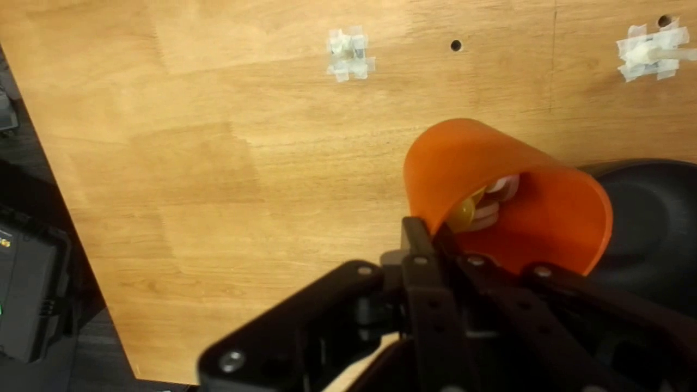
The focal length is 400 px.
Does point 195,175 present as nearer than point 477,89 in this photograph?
No

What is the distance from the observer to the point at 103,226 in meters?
0.548

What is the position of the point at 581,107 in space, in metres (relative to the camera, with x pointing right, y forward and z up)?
(0.205, 0.354, 0.080)

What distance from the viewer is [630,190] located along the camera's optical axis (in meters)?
0.367

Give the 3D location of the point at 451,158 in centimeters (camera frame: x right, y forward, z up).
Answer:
(4.4, 17.4, 1.7)

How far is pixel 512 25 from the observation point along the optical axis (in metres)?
0.343

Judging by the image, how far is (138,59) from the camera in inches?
17.31

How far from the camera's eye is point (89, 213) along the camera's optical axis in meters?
0.545

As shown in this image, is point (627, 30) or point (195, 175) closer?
point (627, 30)

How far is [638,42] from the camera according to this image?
326mm

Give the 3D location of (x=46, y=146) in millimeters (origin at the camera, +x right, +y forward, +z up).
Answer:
(-393, 518, 67)

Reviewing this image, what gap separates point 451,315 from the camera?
0.308 feet

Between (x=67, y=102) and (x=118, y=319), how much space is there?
1.080 ft

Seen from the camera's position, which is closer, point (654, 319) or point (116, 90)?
point (654, 319)

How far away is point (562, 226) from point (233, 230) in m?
0.398

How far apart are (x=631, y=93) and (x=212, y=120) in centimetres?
40.6

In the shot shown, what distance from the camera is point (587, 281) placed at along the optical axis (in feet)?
0.381

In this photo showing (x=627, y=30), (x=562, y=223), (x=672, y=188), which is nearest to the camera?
(x=562, y=223)

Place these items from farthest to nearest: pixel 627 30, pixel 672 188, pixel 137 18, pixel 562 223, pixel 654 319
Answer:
pixel 137 18, pixel 672 188, pixel 627 30, pixel 562 223, pixel 654 319

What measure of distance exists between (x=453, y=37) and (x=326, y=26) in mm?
118

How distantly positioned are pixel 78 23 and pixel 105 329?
1.826m

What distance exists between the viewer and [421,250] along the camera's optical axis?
0.138 m

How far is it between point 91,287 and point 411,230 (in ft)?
5.414
